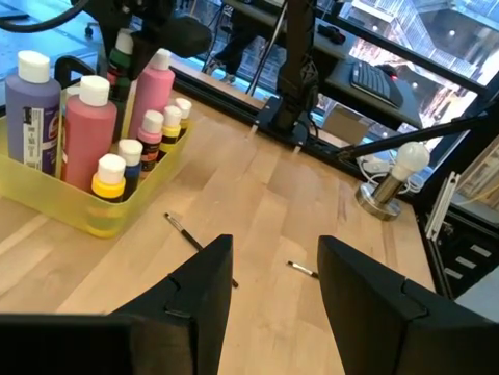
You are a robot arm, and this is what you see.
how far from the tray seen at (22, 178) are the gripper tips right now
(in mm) 352 mm
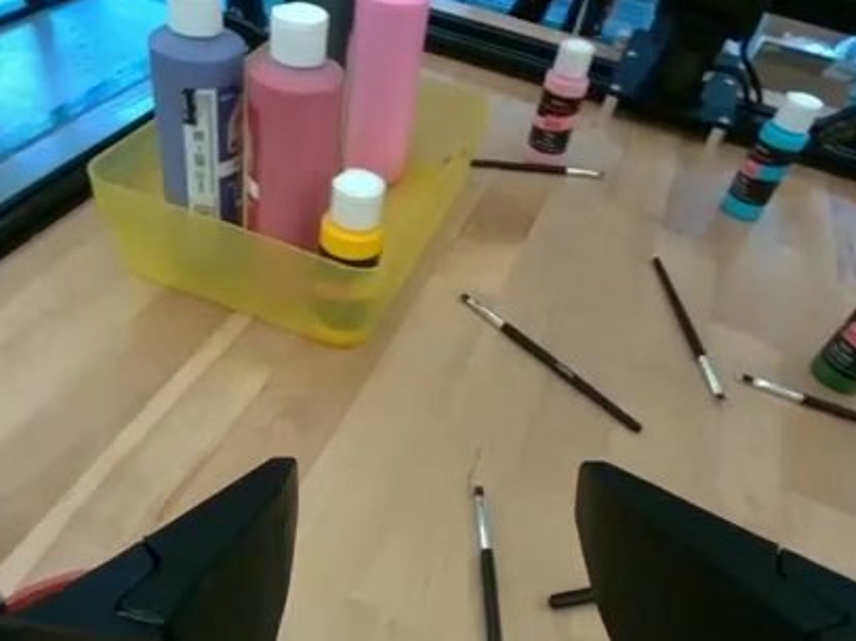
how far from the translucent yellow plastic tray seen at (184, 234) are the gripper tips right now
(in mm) 309 mm
